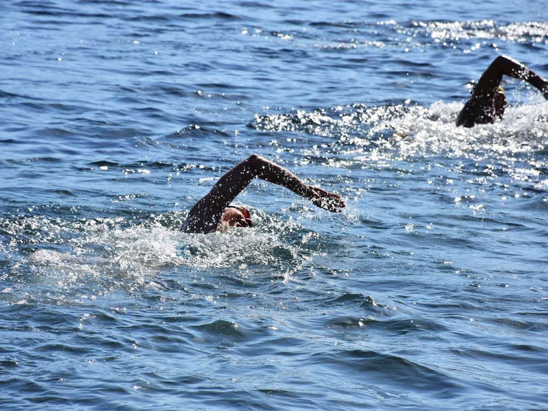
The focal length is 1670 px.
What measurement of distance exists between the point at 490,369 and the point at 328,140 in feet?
45.1

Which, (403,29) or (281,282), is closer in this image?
(281,282)

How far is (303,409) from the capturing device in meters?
9.48

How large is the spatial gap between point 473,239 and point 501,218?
1465 millimetres

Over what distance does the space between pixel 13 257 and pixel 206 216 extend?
197 centimetres

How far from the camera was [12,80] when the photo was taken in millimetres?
29224

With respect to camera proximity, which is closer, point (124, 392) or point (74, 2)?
point (124, 392)

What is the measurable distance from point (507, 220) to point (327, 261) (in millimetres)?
3424

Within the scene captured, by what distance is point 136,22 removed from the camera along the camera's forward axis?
42.6 metres

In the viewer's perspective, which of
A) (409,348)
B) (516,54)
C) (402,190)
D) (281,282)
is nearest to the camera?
(409,348)

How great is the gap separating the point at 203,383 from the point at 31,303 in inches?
100

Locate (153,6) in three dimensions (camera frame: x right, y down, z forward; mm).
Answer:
(-3424, -5656, 47481)

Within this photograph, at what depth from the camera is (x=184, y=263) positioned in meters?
14.6

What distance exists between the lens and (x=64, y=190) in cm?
1866

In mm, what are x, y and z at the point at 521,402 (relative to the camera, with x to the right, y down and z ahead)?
(1466, 1166, 9899)

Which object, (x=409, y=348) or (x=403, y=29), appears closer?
(x=409, y=348)

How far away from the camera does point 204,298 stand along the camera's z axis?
12896 mm

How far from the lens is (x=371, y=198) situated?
19413 millimetres

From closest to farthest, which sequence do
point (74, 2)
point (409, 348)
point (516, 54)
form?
point (409, 348) → point (516, 54) → point (74, 2)

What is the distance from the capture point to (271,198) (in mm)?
19485

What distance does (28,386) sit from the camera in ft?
31.2

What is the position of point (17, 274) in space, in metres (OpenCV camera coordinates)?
(-2.07, 0.56, 13.42)

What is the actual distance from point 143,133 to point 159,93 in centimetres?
529
